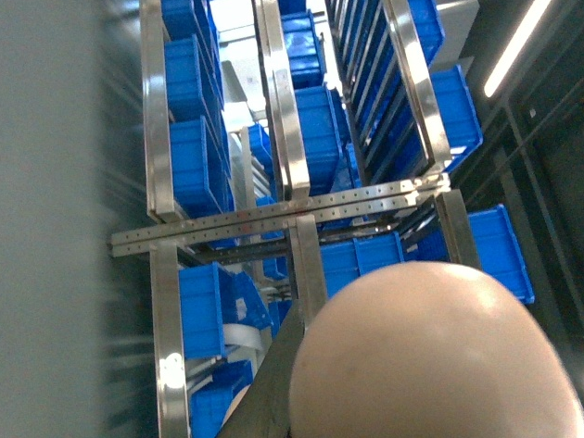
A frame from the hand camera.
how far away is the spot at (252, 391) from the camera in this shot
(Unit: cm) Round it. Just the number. 9
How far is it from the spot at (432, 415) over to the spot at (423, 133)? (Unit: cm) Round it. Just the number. 151
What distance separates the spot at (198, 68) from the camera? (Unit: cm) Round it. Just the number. 176
